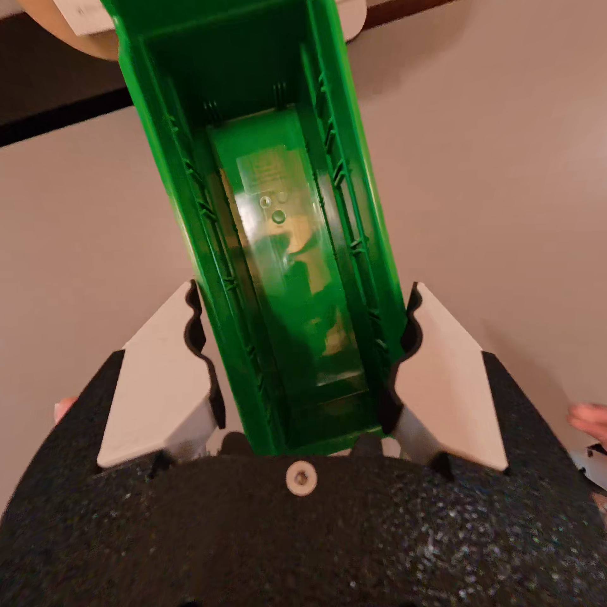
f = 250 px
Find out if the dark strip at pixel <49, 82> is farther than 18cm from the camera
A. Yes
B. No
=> A
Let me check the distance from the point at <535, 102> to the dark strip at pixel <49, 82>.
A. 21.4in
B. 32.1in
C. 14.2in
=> A
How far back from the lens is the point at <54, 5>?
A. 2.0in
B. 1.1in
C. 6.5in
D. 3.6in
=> C
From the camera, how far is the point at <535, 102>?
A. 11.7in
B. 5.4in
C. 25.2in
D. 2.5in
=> A
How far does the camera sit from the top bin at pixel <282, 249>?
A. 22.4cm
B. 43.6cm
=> A
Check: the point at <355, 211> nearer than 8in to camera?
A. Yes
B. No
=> A
